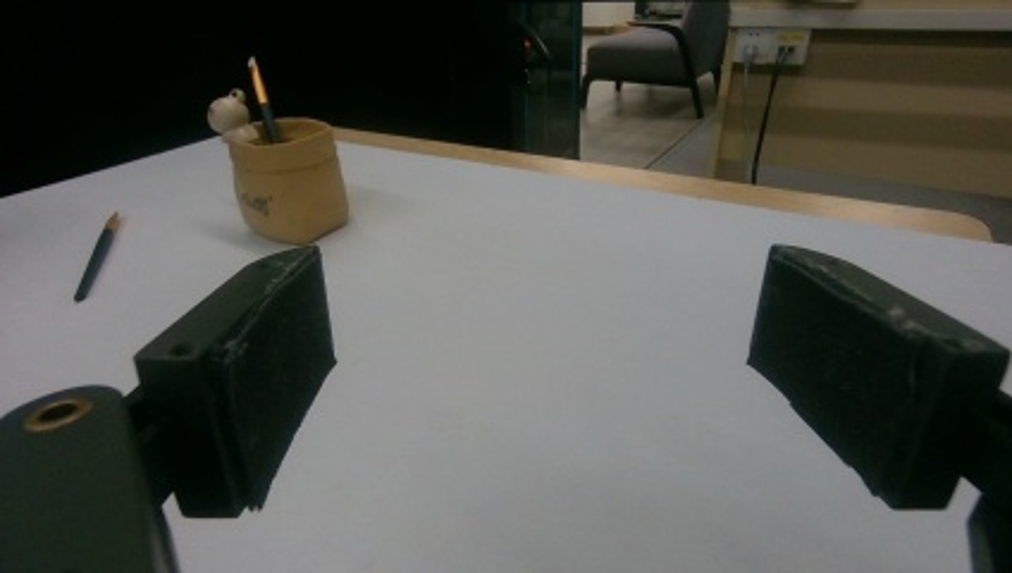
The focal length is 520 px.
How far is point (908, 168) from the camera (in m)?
1.302
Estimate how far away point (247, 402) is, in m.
0.074
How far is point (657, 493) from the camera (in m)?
0.193
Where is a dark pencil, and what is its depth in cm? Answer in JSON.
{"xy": [99, 251], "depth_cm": 38.8}
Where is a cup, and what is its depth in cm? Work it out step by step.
Pixel: (285, 173)
Endpoints: (234, 192), (340, 171)
Size in pixels = √((340 − 234)² + (192 − 171)²) = 108 px
Physical size ≈ 7.9 cm
Distance from the camera = focal length × physical size / size in pixels = 520 × 7.9 / 108 = 38.0 cm
